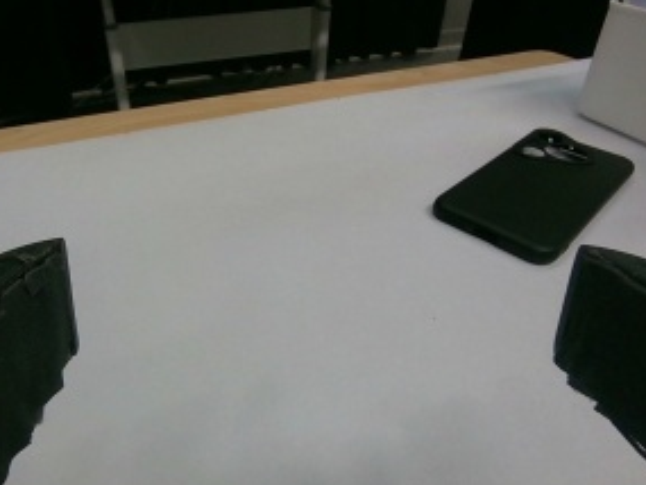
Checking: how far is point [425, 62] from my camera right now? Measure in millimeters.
2560

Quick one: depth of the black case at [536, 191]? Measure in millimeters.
332

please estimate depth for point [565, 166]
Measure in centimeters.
36.4

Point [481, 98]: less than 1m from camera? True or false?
true

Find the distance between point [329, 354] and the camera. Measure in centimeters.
22.1

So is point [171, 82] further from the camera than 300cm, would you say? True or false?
false

